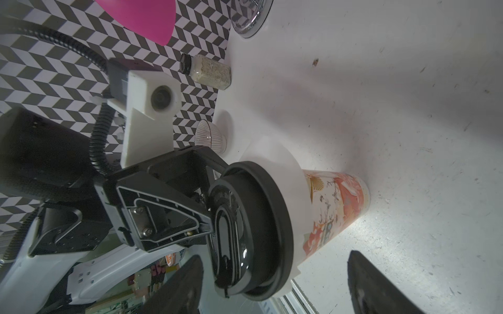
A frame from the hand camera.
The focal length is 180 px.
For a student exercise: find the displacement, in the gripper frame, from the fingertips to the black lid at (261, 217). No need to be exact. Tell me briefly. Go 0 cm left, 2 cm up and 1 cm forward.
